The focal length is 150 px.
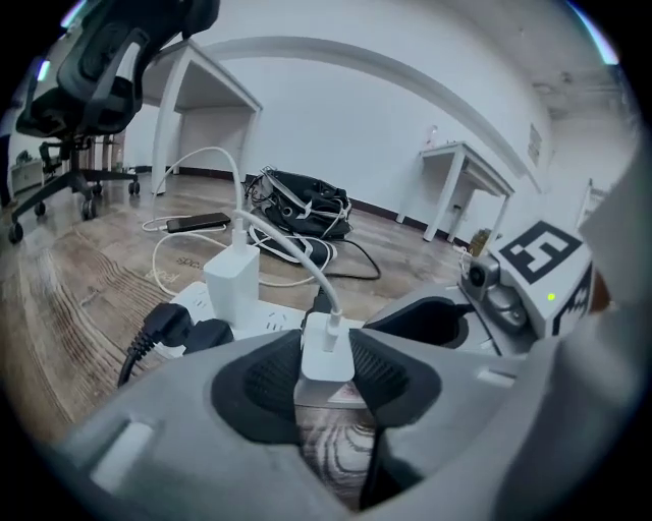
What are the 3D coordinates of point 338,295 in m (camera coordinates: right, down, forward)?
(0.022, 0.065, 0.253)

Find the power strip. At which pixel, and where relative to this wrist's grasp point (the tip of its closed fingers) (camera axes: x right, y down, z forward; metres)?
(255,324), offset (-0.077, 0.012, 0.026)

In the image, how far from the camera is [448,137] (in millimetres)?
1079

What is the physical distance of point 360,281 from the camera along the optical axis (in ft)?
1.014

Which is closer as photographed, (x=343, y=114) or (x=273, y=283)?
(x=273, y=283)

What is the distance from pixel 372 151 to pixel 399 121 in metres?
0.413

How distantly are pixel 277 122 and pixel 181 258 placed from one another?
1.535 m

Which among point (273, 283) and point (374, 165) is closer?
point (273, 283)

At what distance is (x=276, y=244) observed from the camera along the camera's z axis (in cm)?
32.5

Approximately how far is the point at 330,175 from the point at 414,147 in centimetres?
86.6

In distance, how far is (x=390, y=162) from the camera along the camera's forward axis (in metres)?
1.256

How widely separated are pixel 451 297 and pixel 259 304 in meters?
0.196

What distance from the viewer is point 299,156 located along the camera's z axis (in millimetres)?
1256

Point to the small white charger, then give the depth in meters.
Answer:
(329, 350), 0.088 meters

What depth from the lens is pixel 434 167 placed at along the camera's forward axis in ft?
4.053

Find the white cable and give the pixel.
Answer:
(295,253)

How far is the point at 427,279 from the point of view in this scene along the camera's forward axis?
40.9 cm

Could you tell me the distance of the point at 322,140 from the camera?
1.193 meters

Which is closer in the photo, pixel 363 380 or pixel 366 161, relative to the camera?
pixel 363 380

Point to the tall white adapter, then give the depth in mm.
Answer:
(231, 277), 98 mm

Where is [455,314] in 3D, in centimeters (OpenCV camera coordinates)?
(12.0, 5.4, 11.2)
